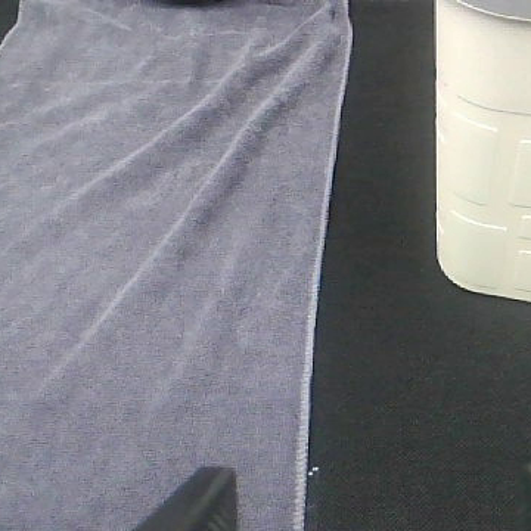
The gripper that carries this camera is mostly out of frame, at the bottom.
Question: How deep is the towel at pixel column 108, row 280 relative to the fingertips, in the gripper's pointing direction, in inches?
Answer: Around 13.9 in

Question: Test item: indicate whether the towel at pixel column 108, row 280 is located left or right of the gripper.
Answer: Left

